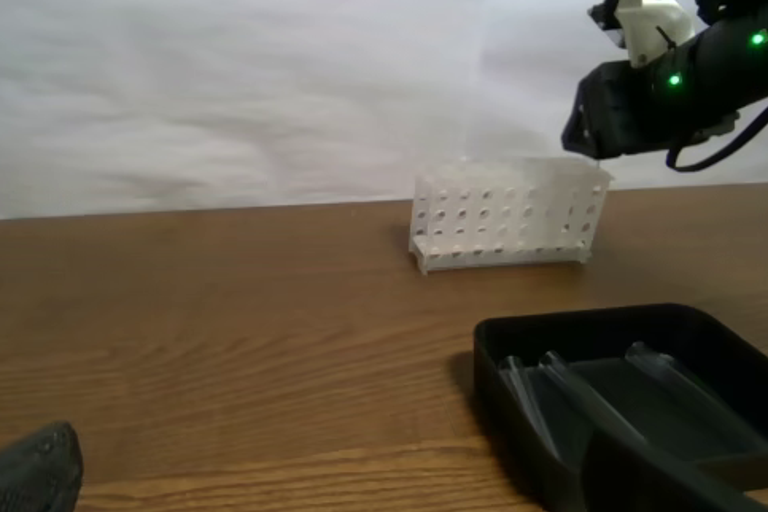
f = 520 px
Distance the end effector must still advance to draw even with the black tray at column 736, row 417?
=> Around 19.5 cm to go.
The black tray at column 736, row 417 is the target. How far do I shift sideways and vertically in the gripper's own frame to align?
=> To line the gripper up with the black tray at column 736, row 417 in its own frame, it should move 26.5 cm right and 16.6 cm down.
